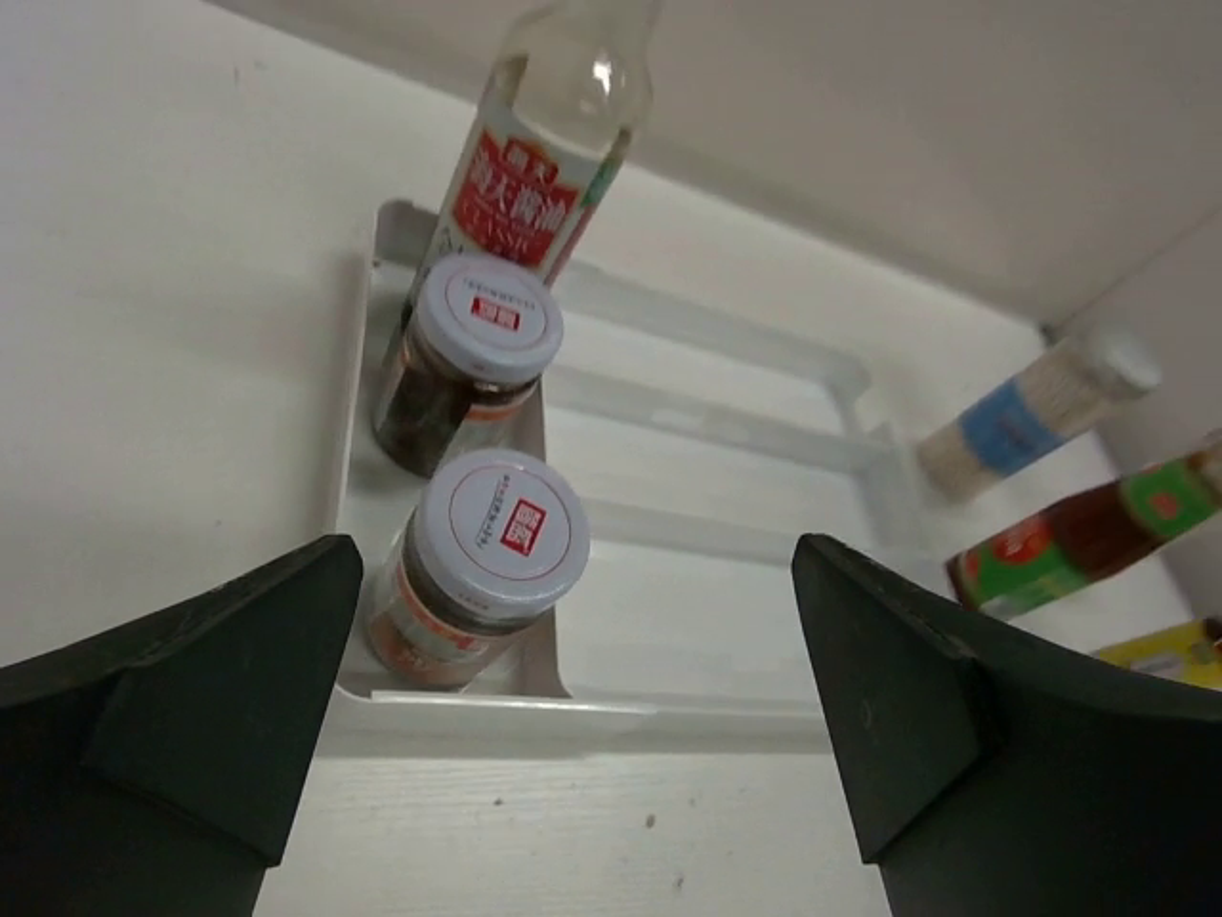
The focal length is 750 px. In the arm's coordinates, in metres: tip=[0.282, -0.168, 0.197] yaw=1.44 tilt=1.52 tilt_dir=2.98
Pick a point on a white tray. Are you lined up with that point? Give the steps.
White tray: at (707, 438)
Going straight down, the gripper lands at: (363, 773)
Offset right in the image ≈ 0.171 m
Offset up in the image ≈ 0.216 m
Image right, in the arm's axes = (cos(yaw), sin(yaw)) = (cos(1.44), sin(1.44)) = (0.130, 0.991)
Image up, in the arm's axes = (-sin(yaw), cos(yaw)) = (-0.991, 0.130)
Move = offset right × image right + offset up × image up = 0.171 × (0.130, 0.991) + 0.216 × (-0.991, 0.130) = (-0.192, 0.198) m
New position = tip + move = (0.282, -0.168) + (-0.192, 0.198) = (0.090, 0.030) m
Distance to move = √((-0.192)² + 0.198²) = 0.276 m
Lined up (within 0.02 m)? 0.276 ≥ 0.02, so no
